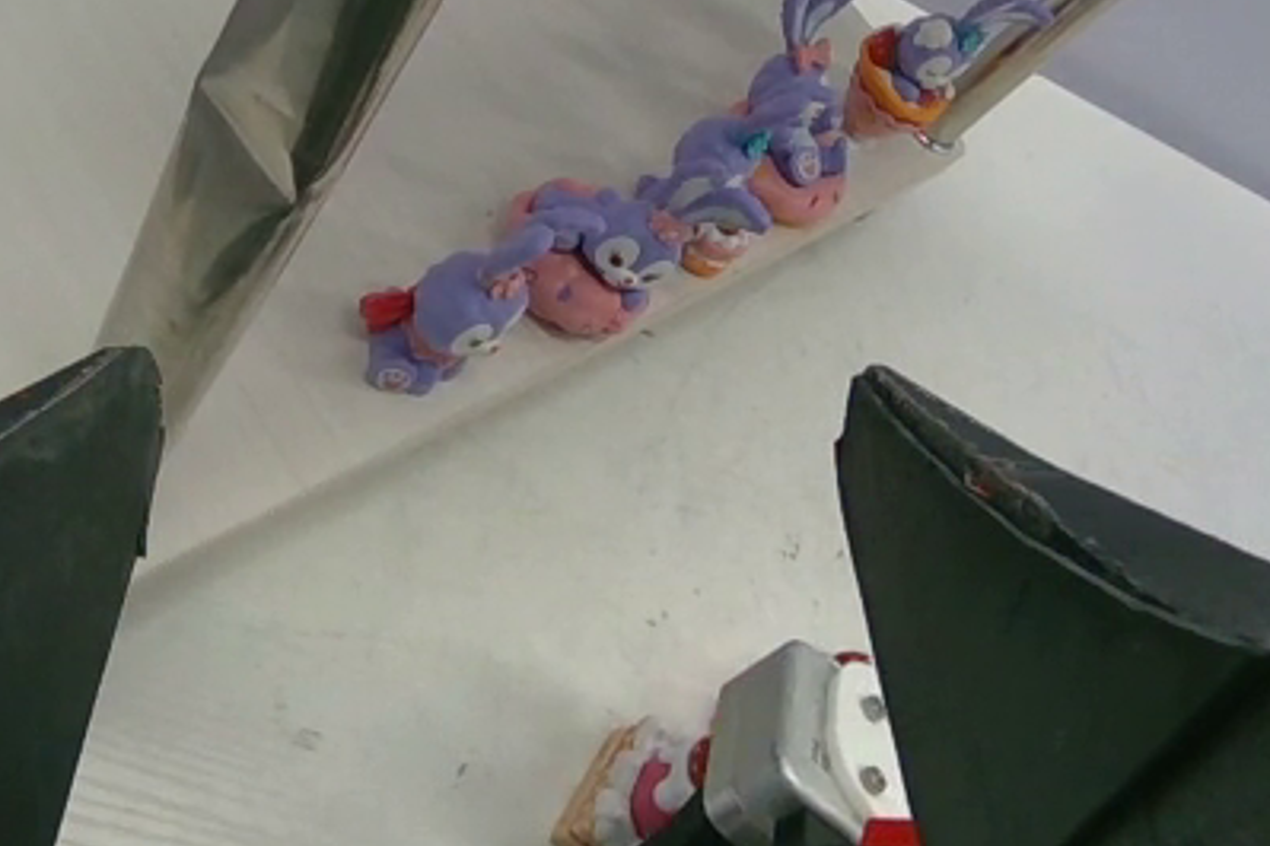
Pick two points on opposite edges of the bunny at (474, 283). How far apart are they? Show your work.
Real size ≈ 2.8 cm
Edge pixels: (459, 251), (500, 337)
Apparent size = sqrt((500 - 459)^2 + (337 - 251)^2) = 95 px
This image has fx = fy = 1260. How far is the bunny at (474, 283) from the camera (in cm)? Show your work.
Depth = focal length * real size / apparent size = 1260 * 2.8 / 95 = 37.1 cm
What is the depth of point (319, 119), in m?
0.18
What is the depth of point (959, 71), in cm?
55.1
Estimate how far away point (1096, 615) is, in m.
0.08
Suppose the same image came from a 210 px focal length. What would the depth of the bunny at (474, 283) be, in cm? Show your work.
Depth = focal length * real size / apparent size = 210 * 2.8 / 95 = 6.2 cm
